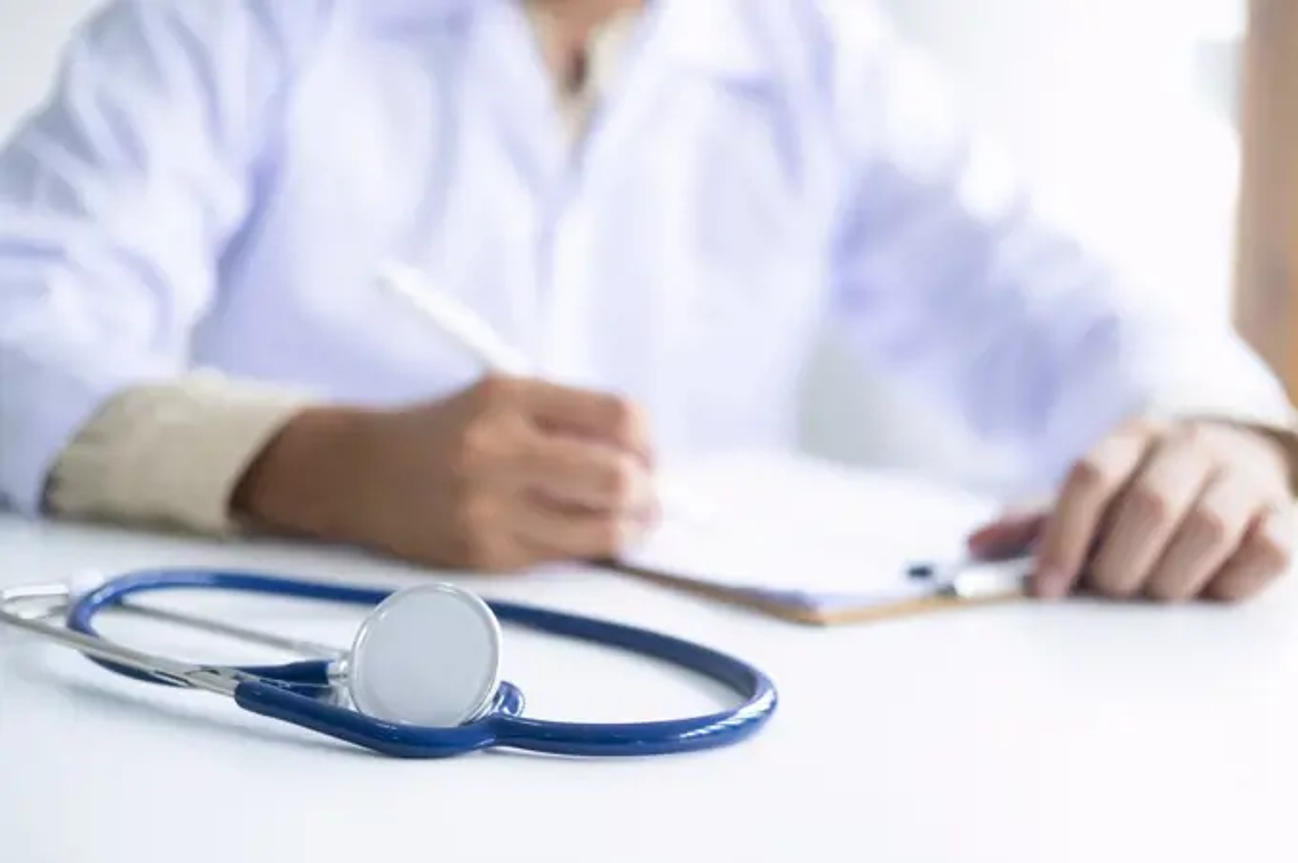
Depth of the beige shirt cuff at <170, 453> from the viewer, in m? The depth is 0.809 m.
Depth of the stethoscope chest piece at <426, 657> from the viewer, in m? The depth is 0.562 m.
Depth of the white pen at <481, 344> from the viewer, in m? The depth is 0.811 m.
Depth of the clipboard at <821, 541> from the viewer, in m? The depth is 0.810 m.
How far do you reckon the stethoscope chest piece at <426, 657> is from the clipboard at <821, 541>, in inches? About 10.8 in.
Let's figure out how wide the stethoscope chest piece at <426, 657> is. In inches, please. My estimate is 1.6 in.
